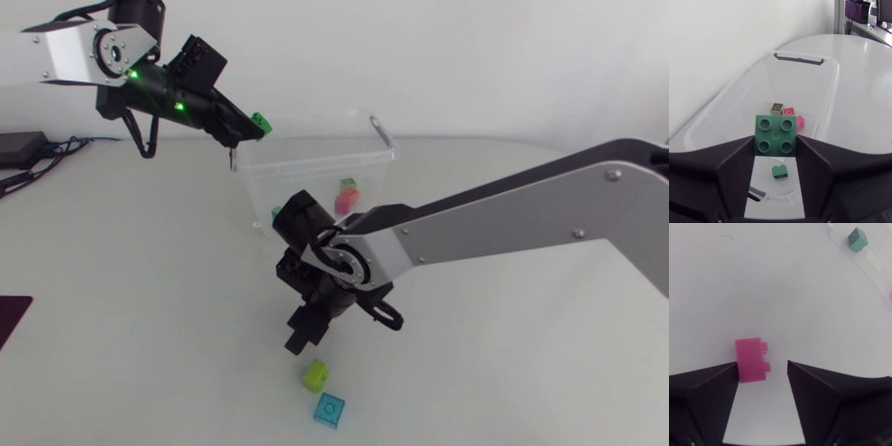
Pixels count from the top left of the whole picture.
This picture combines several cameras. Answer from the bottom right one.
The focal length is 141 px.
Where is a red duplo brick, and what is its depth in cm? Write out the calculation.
Location: (751, 360)
Edges: (750, 338), (755, 381)
Apparent span = √((755 - 750)² + (381 - 338)²) = 43 px
Actual span ≈ 3.6 cm
Depth = focal length · actual span / apparent span = 141 · 3.6 / 43 = 11.8 cm
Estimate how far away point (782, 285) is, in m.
0.146
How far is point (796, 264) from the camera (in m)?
0.155
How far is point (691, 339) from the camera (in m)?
0.122
